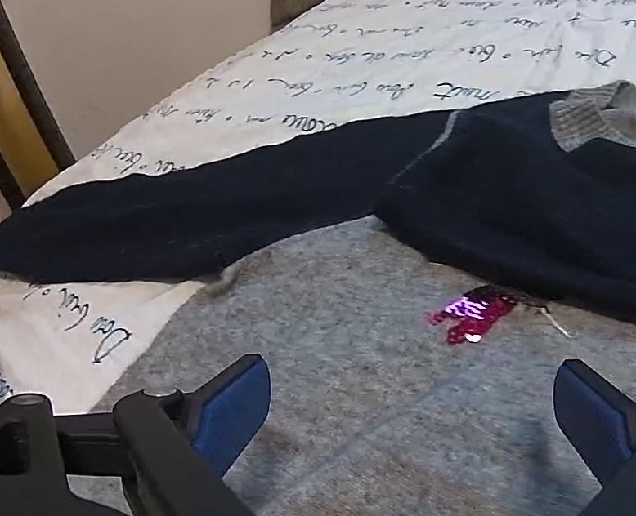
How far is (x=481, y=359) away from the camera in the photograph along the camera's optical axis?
0.676 ft

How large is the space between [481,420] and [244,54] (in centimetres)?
52.6

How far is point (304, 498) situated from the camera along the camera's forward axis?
180mm

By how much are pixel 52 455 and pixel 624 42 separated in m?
0.432

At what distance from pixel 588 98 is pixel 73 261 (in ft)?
1.088

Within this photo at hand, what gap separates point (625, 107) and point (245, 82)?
336mm

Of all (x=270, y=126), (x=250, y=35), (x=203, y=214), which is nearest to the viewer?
(x=203, y=214)

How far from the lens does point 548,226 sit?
22.4 centimetres

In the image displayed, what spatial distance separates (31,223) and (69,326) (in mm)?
172

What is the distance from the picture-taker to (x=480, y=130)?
278mm

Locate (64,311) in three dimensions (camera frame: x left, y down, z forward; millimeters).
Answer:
(149, 32, 334)

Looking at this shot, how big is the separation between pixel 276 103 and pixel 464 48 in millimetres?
156

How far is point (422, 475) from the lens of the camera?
17.4 cm

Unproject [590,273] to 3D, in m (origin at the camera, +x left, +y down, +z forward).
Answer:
(-0.099, 0.007, 0.207)

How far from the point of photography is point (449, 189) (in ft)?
0.843

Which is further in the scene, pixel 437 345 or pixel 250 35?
pixel 250 35

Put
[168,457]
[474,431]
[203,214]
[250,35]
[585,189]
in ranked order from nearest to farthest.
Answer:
[168,457], [474,431], [585,189], [203,214], [250,35]

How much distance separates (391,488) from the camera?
17.3cm

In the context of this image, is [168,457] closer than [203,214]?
Yes

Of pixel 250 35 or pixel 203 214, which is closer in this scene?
pixel 203 214

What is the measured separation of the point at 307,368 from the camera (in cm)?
22.9

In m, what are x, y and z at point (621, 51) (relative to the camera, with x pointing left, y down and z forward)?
(-0.206, -0.143, 0.367)

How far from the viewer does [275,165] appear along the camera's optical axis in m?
0.376
